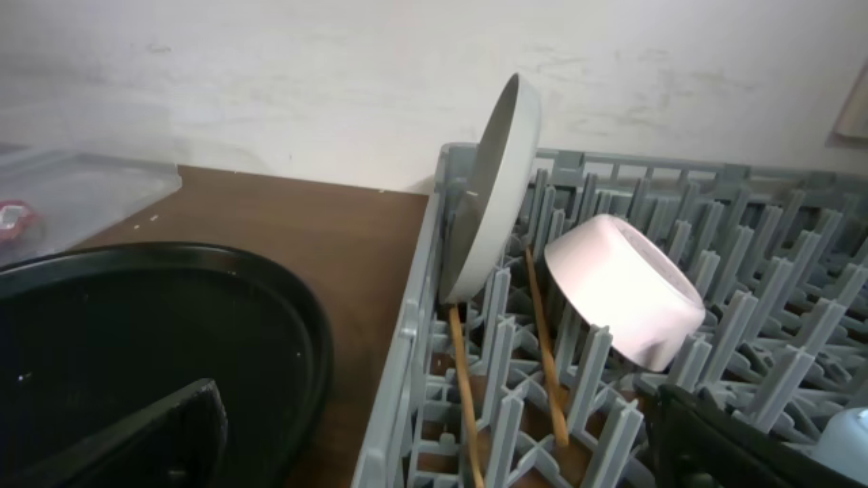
The stick near (552, 385): still ahead of the fingertips after they advance 30 cm in the direction they face? No.
Must the end effector translate rightward to align with the stick near (552, 385)? Yes.
